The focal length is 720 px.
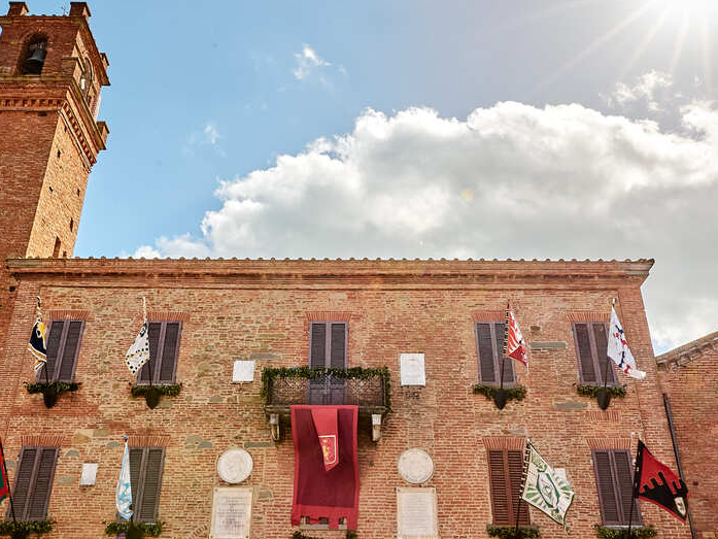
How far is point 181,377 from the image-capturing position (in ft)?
60.0

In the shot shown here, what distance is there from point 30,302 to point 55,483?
519 cm

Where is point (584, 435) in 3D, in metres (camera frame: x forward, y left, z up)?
(16.94, -5.54, -4.09)

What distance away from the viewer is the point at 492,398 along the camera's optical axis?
17.5 metres

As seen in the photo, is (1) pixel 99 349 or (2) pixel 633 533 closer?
(2) pixel 633 533

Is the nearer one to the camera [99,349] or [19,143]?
[99,349]

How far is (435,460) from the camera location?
16.8m

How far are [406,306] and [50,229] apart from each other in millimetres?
11131

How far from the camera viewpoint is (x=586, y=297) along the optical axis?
19045mm

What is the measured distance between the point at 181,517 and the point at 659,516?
1110 centimetres

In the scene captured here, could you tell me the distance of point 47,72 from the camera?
2349cm

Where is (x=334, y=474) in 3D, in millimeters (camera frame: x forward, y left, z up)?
(16468, 557, -4816)

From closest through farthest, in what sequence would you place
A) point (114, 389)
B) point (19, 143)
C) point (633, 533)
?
point (633, 533)
point (114, 389)
point (19, 143)

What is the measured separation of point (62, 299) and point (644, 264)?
15.7m

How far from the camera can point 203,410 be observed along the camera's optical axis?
17736mm

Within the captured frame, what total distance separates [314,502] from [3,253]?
11.3 meters

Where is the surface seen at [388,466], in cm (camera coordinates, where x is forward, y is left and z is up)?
(1673, -73, -472)

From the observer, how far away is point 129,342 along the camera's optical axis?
61.9ft

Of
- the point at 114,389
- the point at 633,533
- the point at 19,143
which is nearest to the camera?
the point at 633,533

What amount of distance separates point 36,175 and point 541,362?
50.6 feet

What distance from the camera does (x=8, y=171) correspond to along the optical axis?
2196cm

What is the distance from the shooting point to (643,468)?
48.2 feet

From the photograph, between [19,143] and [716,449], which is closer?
[716,449]
